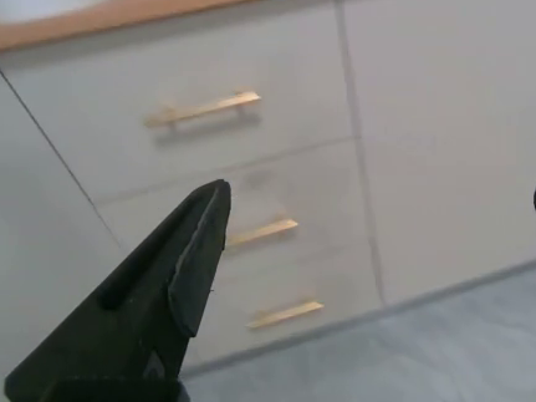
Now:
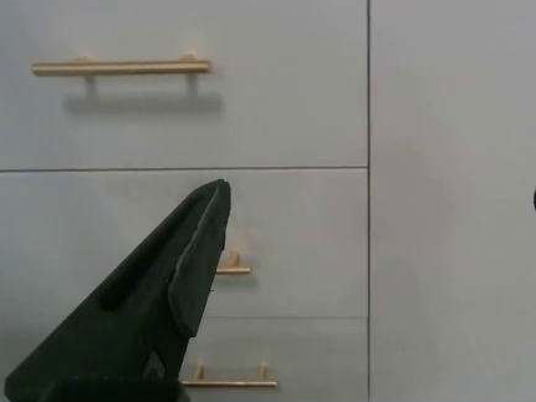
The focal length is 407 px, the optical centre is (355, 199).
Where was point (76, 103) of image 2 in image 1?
[162, 139]
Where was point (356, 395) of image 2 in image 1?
[369, 300]
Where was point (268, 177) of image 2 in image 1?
[293, 158]
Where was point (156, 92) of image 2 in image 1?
[217, 121]
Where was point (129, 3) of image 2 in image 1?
[200, 70]
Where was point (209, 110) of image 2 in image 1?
[251, 124]
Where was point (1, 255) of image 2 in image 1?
[106, 267]
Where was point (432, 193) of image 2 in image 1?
[394, 142]
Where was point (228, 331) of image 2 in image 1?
[275, 278]
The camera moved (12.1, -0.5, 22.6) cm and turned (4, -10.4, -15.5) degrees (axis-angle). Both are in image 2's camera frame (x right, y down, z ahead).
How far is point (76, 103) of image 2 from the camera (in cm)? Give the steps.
Same point in image 1: (162, 139)
Lens distortion: small
Without the rotation = (162, 139) rotated by (-4, 10.4, 15.5) degrees = (264, 134)
Disparity in x = 264 - 76 = 188 px
Pixels from centre = 264 - 355 = -91 px
Depth = (focal length * move right - pixels from centre * move ahead) / disparity = (407 * 12.1 - (-91) * 22.6) / 188 = (4924.7 - (-2056.6)) / 188 = 6981.3 / 188 = 37.1 cm
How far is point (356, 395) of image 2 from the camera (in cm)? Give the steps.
Same point in image 1: (369, 300)
Lens distortion: small
Without the rotation = (369, 300) rotated by (-4, 10.4, 15.5) degrees = (412, 343)
Disparity in x = 412 - 356 = 56 px
Pixels from centre = 412 - 355 = 57 px
Depth = (focal length * move right - pixels from centre * move ahead) / disparity = (407 * 12.1 - 57 * 22.6) / 56 = (4924.7 - 1288.2) / 56 = 3636.5 / 56 = 64.9 cm
